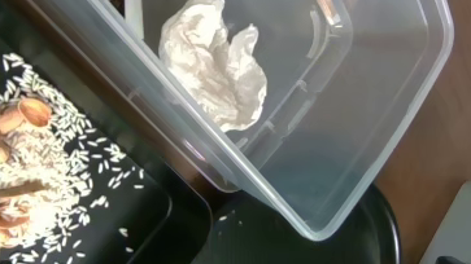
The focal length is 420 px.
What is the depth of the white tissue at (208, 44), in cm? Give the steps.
Actual span ≈ 7.3 cm
Endpoints: (179, 11), (262, 105)
Span in pixels = √((262 - 179)² + (105 - 11)²) = 125 px
Distance = focal length · actual span / span in pixels = 420 · 7.3 / 125 = 24.5 cm
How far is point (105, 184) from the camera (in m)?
0.276
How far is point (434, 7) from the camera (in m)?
0.288
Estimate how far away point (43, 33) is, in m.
0.236
